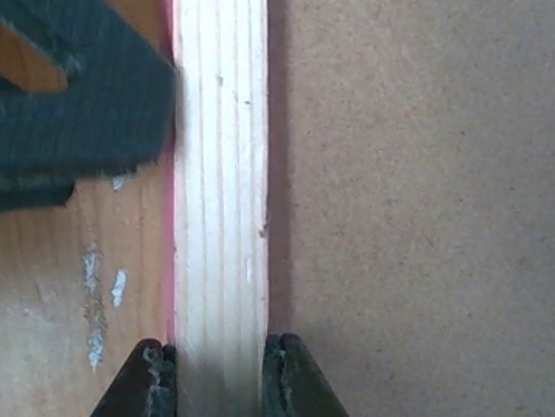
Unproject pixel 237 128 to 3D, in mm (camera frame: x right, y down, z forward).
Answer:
(-6, -12, 88)

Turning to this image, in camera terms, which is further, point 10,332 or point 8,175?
point 10,332

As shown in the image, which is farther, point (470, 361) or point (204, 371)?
point (470, 361)

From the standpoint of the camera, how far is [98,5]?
7.6 centimetres

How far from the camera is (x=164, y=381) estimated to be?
0.263 ft

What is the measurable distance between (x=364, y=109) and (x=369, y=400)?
0.076m

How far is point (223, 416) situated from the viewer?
69 mm

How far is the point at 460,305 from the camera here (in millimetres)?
169

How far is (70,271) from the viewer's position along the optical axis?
0.537ft

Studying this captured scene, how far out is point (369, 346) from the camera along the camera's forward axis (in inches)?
6.55

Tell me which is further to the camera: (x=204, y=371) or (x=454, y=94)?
(x=454, y=94)

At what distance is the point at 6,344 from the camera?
0.165 m

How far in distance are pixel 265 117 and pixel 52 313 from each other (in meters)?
0.105

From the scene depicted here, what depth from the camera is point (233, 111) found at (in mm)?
88

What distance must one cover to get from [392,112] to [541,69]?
0.041 m

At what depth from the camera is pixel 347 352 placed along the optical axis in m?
0.166

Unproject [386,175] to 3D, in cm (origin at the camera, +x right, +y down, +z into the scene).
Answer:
(2.8, -0.9, 16.1)

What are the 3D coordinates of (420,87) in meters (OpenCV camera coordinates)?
(0.037, -0.031, 0.160)

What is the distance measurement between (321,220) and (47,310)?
0.258ft

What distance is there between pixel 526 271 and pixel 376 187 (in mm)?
46

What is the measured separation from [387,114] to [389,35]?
0.067 ft
